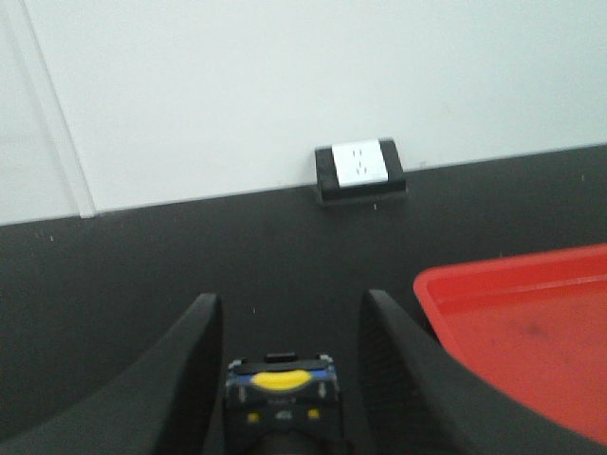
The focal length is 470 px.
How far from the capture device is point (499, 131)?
871 millimetres

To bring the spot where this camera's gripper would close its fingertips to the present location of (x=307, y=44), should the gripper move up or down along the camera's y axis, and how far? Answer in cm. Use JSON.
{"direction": "up", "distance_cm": 29.8}

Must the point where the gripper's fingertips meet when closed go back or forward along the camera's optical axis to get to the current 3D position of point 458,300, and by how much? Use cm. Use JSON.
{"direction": "forward", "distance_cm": 42.2}

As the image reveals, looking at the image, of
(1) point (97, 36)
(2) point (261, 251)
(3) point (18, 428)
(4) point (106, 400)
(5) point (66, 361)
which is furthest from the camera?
(1) point (97, 36)

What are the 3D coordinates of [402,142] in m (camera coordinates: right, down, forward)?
(0.201, -0.119, 0.869)

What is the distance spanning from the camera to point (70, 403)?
1.572 ft

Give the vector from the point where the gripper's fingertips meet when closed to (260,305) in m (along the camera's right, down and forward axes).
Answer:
(-0.042, 0.093, 0.461)

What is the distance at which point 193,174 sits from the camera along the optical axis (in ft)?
2.858

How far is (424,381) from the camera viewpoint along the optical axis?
77 millimetres

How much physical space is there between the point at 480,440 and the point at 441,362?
0.024 metres

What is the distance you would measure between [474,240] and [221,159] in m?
0.456

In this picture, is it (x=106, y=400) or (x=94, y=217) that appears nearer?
(x=106, y=400)

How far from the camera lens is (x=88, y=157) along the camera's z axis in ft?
2.768

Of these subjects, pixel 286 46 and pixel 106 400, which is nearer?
pixel 106 400

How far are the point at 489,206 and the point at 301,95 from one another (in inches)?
14.18

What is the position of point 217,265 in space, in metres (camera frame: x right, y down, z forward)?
(-0.110, 0.085, 0.674)

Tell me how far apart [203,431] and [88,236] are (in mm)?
785

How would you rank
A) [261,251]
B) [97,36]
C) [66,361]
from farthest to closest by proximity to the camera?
[97,36]
[261,251]
[66,361]

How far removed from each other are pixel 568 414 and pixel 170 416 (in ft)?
1.443

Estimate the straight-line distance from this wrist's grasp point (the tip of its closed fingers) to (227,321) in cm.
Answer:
46.2

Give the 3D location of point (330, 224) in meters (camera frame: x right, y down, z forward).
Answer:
(0.058, 0.028, 0.745)

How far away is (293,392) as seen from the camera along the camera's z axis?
0.352 feet

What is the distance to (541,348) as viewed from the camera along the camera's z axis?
466mm

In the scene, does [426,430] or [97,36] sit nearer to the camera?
[426,430]

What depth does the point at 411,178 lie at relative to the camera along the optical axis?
0.859 metres

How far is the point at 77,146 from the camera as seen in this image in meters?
0.833

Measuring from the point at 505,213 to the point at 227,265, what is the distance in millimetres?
422
